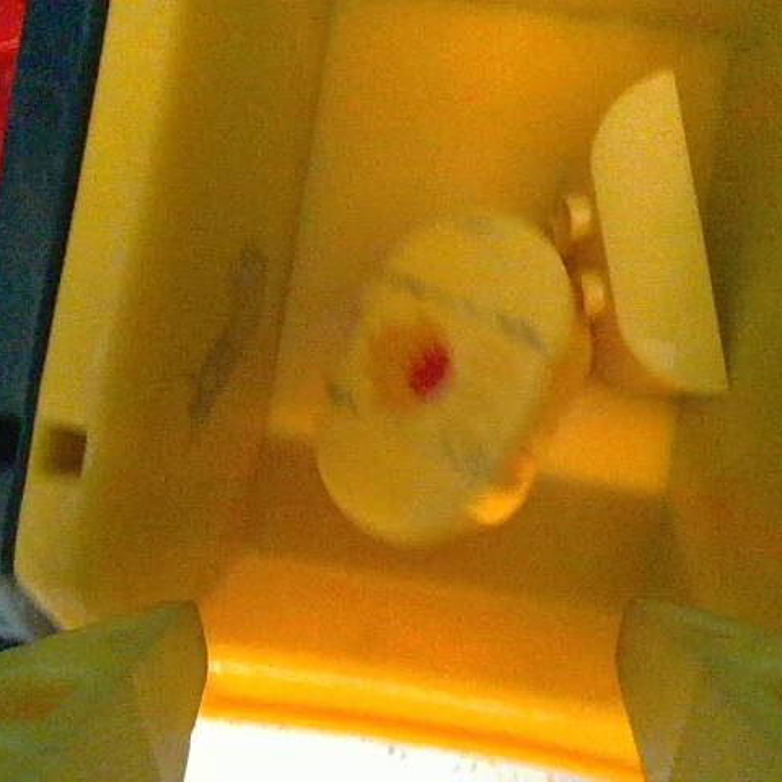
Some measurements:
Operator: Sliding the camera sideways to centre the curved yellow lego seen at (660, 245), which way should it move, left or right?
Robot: Right.
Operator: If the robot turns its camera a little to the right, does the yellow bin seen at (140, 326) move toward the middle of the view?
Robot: No.
